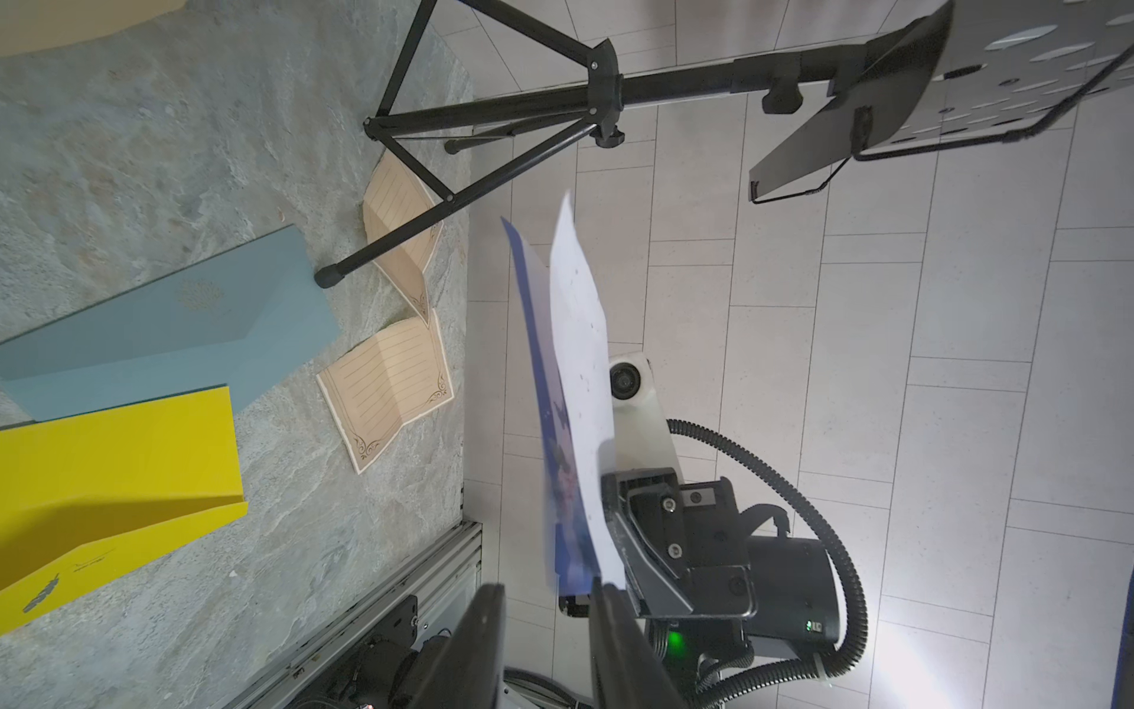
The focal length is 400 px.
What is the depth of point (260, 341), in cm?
35.0
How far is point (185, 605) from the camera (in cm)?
31.2
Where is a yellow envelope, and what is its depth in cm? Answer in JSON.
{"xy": [120, 483], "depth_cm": 26.8}
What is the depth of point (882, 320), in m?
0.56
